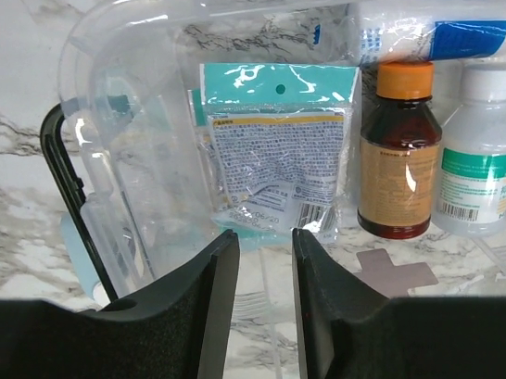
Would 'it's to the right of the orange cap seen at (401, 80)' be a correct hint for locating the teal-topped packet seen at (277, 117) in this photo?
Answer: No
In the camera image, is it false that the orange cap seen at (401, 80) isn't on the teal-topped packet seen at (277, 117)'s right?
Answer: Yes
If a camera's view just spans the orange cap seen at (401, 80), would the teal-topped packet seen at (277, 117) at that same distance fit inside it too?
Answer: No
